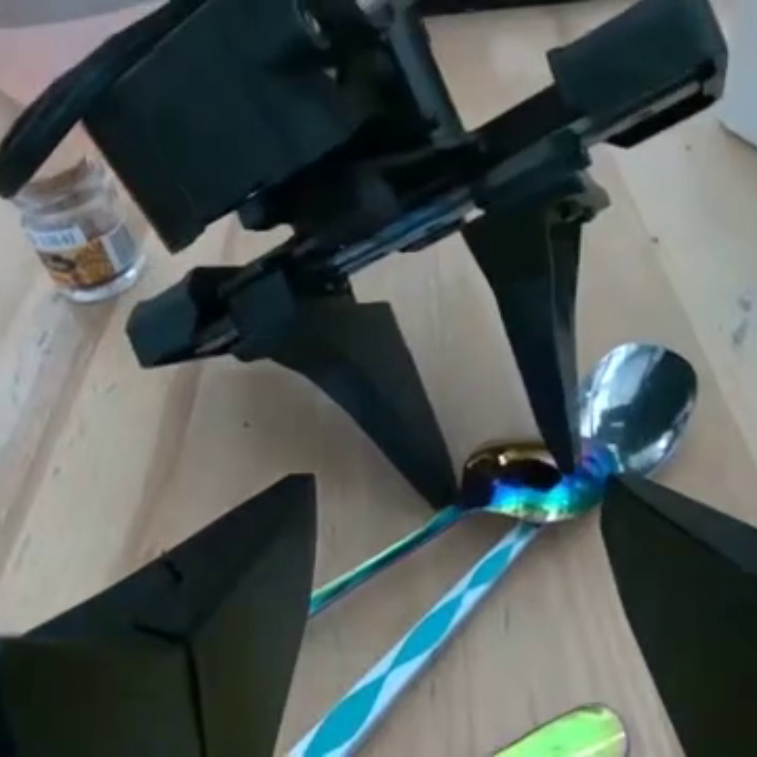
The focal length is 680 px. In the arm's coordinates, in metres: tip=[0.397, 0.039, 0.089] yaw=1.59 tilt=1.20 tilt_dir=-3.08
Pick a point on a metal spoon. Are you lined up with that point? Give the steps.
Metal spoon: at (638, 390)
Where the gripper would land if it went straight down: (476, 715)
Error right in the picture ≈ 0.058 m
Error up in the picture ≈ 0.084 m
Picture right, in the arm's axes = (cos(yaw), sin(yaw)) = (cos(1.59), sin(1.59)) = (-0.019, 1.000)
Picture up, in the arm's axes = (-sin(yaw), cos(yaw)) = (-1.000, -0.019)
Move = error right × picture right + error up × picture up = 0.058 × (-0.019, 1.000) + 0.084 × (-1.000, -0.019) = (-0.085, 0.056) m
Goal = tip + move = (0.397, 0.039) + (-0.085, 0.056) = (0.312, 0.095) m
Length of the move = √((-0.085)² + 0.056²) = 0.102 m
Lined up (within 0.02 m)? 0.102 ≥ 0.02, so no
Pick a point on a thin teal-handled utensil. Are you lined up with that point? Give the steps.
Thin teal-handled utensil: at (400, 661)
Where the gripper would land if it went straight down: (476, 715)
Error right in the picture ≈ -0.018 m
Error up in the picture ≈ 0.010 m
Picture right, in the arm's axes = (cos(yaw), sin(yaw)) = (cos(1.59), sin(1.59)) = (-0.019, 1.000)
Picture up, in the arm's axes = (-sin(yaw), cos(yaw)) = (-1.000, -0.019)
Move = error right × picture right + error up × picture up = -0.018 × (-0.019, 1.000) + 0.010 × (-1.000, -0.019) = (-0.010, -0.018) m
Goal = tip + move = (0.397, 0.039) + (-0.010, -0.018) = (0.387, 0.021) m
Length of the move = √((-0.010)² + (-0.018)²) = 0.021 m
Lined up (within 0.02 m)? 0.021 ≥ 0.02, so no
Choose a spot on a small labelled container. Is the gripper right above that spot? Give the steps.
Small labelled container: at (74, 213)
Where the gripper would land if it went straight down: (476, 715)
Error right in the picture ≈ -0.144 m
Error up in the picture ≈ 0.179 m
Picture right, in the arm's axes = (cos(yaw), sin(yaw)) = (cos(1.59), sin(1.59)) = (-0.019, 1.000)
Picture up, in the arm's axes = (-sin(yaw), cos(yaw)) = (-1.000, -0.019)
Move = error right × picture right + error up × picture up = -0.144 × (-0.019, 1.000) + 0.179 × (-1.000, -0.019) = (-0.176, -0.147) m
Goal = tip + move = (0.397, 0.039) + (-0.176, -0.147) = (0.221, -0.108) m
Length of the move = √((-0.176)² + (-0.147)²) = 0.229 m
Lined up (within 0.02 m)? 0.229 ≥ 0.02, so no
